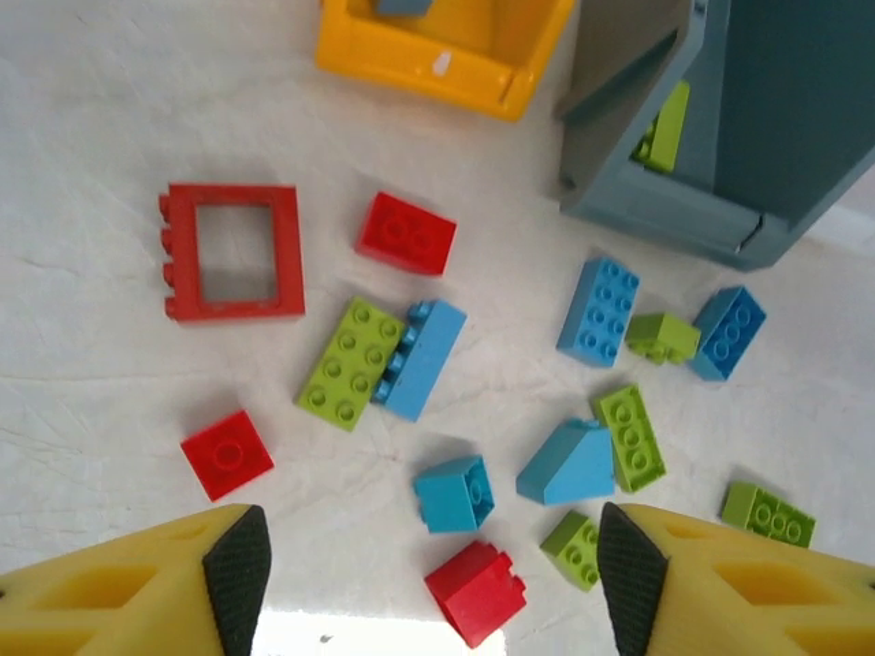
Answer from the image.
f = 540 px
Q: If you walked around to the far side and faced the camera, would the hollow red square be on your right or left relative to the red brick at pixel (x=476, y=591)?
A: Right.
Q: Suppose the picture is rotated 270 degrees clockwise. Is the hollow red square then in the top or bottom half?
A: Bottom.
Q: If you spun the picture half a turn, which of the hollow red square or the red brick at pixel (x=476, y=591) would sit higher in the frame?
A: The red brick.
